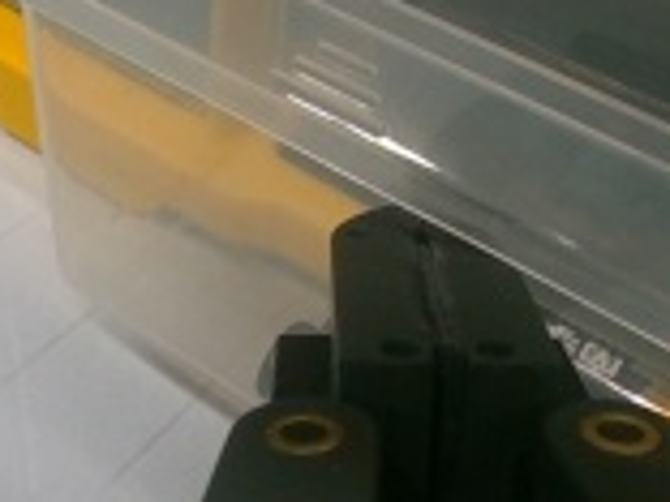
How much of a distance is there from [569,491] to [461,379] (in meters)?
0.014

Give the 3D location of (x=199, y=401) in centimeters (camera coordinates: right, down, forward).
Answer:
(-2.6, 2.9, 18.2)

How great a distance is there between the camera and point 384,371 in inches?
3.03

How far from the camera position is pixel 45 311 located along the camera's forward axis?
0.192m

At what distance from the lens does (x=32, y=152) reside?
0.736ft

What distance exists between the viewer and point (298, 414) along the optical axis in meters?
0.075

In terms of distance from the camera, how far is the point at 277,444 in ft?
0.235

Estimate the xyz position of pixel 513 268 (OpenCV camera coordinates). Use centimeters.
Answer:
(1.8, 0.2, 9.2)

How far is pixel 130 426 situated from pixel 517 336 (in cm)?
11.3

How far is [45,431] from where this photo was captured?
0.568 ft

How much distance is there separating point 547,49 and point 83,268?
10.2 cm

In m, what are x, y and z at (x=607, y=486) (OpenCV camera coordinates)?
(0.019, 0.016, 0.064)

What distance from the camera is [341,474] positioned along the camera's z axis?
6.8 centimetres

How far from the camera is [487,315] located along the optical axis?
8.3cm

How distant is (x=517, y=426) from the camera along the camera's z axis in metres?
0.077
